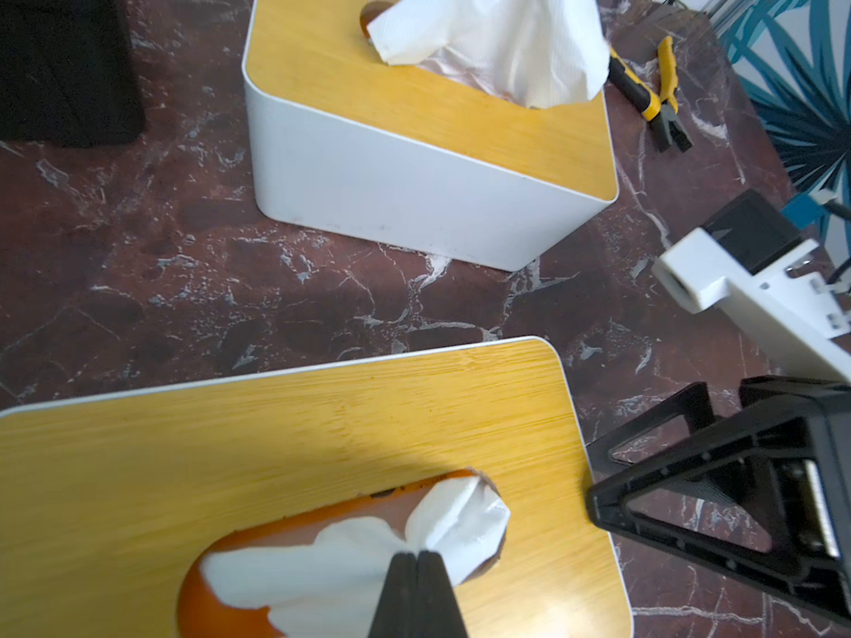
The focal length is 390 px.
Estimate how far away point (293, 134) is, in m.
0.185
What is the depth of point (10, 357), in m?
0.189
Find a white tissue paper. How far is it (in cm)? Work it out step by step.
Location: (521, 49)
Endpoints: (379, 53), (609, 53)
Span in the image = 609 - 379 = 230 px
Real span ≈ 11.0 cm
Distance from the camera = focal length × real span / span in the image = 390 × 11.0 / 230 = 18.7 cm
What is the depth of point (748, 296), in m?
0.169
